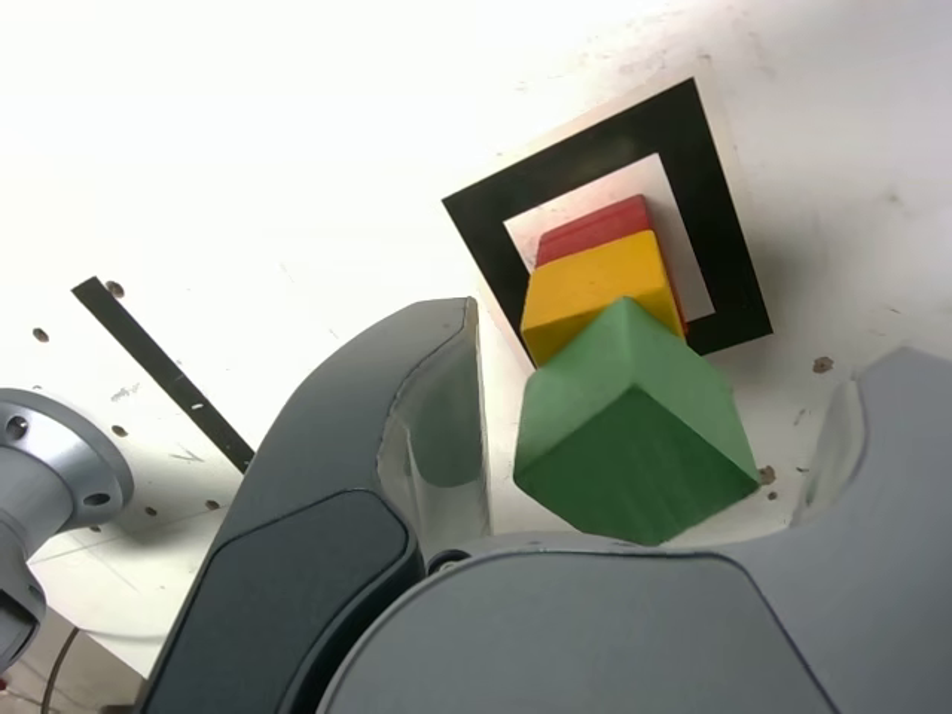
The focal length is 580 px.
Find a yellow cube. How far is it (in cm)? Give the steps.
Location: (580, 283)
Edges: (521, 324), (668, 282)
Size in pixels = sqrt((668 - 521)^2 + (324 - 282)^2) = 153 px
Physical size ≈ 4.0 cm
Distance = focal length * physical size / size in pixels = 580 * 4.0 / 153 = 15.2 cm
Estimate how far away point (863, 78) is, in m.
0.18
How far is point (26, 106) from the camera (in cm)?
23.3
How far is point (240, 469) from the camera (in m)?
0.34
